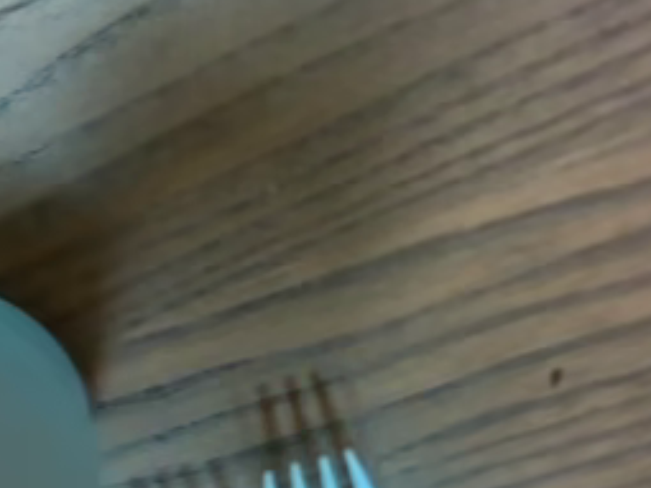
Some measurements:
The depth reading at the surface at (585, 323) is 6 in.
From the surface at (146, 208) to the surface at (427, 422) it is 3 in.
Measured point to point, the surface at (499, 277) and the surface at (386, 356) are 1 in apart.
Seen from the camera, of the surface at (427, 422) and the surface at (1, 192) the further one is the surface at (427, 422).
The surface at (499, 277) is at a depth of 6 in.
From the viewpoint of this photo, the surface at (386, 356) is 6 in away.
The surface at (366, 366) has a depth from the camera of 6 in.
